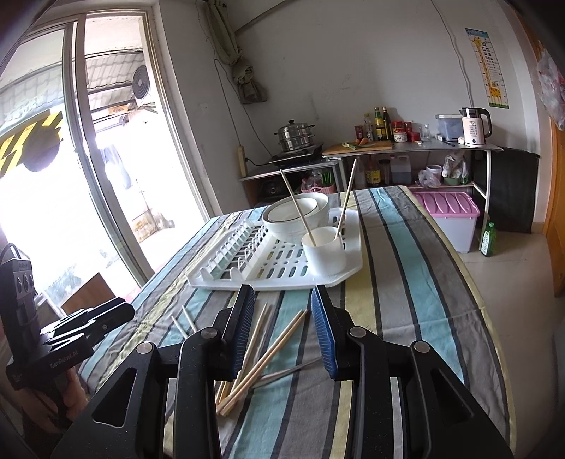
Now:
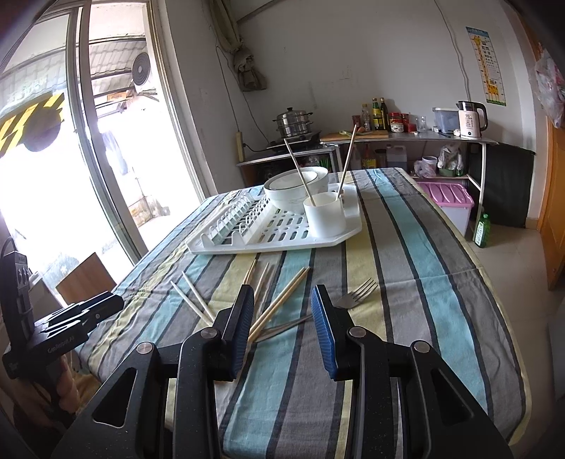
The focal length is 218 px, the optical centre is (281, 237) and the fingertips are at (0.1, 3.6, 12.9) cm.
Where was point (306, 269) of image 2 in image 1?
[304, 312]
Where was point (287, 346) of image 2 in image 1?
[282, 394]
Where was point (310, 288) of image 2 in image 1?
[307, 334]
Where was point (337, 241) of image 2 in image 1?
[337, 282]
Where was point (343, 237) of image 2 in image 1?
[343, 277]
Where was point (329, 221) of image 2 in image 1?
[329, 260]
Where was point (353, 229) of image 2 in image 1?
[353, 268]
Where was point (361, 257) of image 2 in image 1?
[360, 298]
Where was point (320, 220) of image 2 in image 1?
[319, 260]
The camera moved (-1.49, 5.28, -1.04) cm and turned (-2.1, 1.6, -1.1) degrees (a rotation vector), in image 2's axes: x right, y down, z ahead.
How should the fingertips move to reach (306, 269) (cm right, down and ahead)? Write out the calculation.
Same point in image 1: (304, 312)
Lens distortion: too large to triangulate
Depth ≈ 32.4 cm
Right of the camera ≈ 3.9 cm
Down from the camera ≈ 4.9 cm
From the fingertips = (right, down, depth) - fingertips = (3.9, 4.9, 32.4) - (0.1, 3.6, 12.9) = (3.8, 1.3, 19.5) cm
Between the fingers? no
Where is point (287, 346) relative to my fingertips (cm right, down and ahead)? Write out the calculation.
Same point in image 1: (282, 394)
Lens distortion: too large to triangulate
Depth ≈ 22.1 cm
Right of the camera ≈ 0.8 cm
Down from the camera ≈ 12.2 cm
From the fingertips = (right, down, depth) - fingertips = (0.8, 12.2, 22.1) - (0.1, 3.6, 12.9) = (0.7, 8.6, 9.2) cm
Between the fingers? no
